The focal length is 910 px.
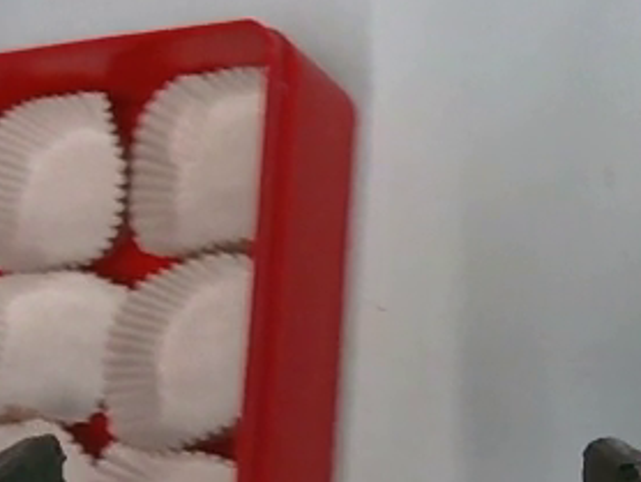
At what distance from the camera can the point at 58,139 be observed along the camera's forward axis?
36.5 centimetres

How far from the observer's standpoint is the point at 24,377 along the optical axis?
1.161 feet

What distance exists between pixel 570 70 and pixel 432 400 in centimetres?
11.8

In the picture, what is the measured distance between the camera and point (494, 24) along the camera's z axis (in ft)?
1.053

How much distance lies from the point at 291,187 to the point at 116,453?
0.117 meters

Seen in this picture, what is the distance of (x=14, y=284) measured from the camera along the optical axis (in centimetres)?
35.9

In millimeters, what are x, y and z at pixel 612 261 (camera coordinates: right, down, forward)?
(92, 7, 286)

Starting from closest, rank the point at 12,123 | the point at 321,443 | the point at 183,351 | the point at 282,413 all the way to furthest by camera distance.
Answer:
1. the point at 282,413
2. the point at 321,443
3. the point at 183,351
4. the point at 12,123

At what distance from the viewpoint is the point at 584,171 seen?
11.67 inches

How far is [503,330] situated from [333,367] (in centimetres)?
6.0

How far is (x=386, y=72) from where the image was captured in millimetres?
334

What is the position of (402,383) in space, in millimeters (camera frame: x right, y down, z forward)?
(28, 49, 306)

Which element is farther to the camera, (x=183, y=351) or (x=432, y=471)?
(x=183, y=351)

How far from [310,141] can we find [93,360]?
0.402 feet

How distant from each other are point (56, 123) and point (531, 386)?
211 millimetres

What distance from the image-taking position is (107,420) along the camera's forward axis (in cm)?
33.6

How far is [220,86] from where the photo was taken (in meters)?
0.338

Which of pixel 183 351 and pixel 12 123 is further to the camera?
pixel 12 123

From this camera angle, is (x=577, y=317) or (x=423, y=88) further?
(x=423, y=88)

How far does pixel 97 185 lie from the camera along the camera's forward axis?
0.354m

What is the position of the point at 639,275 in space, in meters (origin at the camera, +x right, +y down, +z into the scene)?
(0.100, 0.011, 0.282)

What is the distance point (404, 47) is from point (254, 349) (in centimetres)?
13.1

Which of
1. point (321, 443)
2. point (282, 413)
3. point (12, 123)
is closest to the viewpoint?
point (282, 413)
